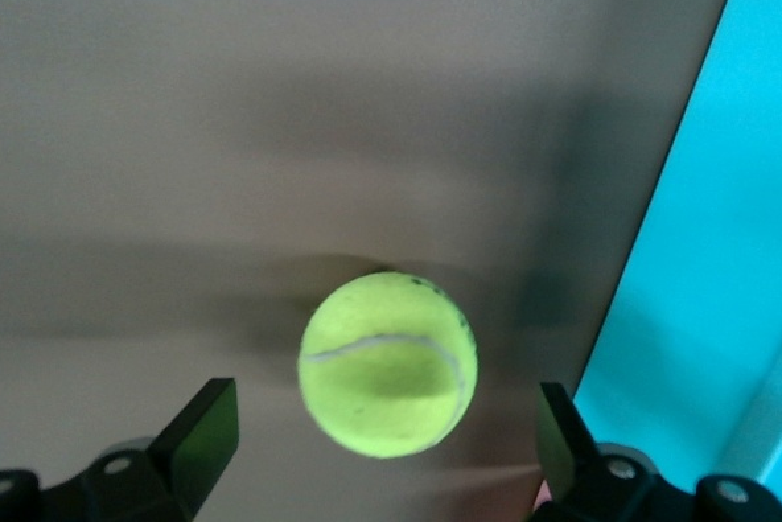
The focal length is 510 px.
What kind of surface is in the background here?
It is a plain, smooth greyish surface with soft shadows across it.
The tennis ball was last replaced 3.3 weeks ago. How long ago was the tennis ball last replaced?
It was last replaced 3.3 weeks ago.
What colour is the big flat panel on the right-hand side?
It is a bright turquoise blue.
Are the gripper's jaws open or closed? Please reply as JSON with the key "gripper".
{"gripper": "open"}
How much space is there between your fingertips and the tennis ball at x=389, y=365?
Around 1.0 cm to the tennis ball at x=389, y=365.
